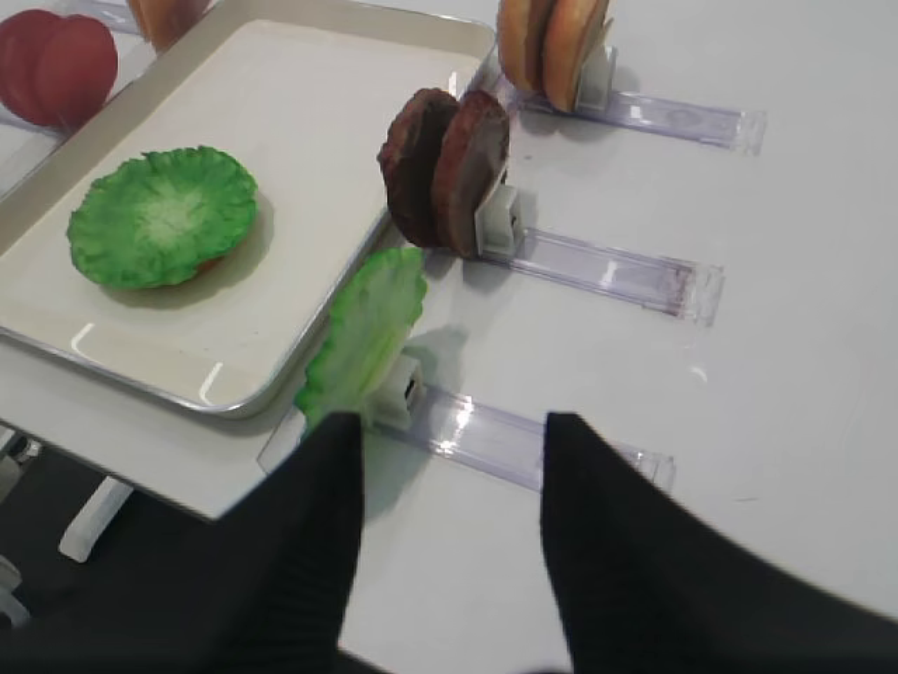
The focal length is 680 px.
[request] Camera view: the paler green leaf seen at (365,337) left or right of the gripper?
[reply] left
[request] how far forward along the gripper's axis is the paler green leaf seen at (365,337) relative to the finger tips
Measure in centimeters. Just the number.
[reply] 16.6
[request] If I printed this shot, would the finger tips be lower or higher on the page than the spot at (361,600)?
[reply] higher
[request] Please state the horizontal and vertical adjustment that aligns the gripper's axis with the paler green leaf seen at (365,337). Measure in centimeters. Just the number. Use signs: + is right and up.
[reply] -3.6, -4.9
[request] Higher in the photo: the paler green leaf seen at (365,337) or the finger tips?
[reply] the paler green leaf seen at (365,337)
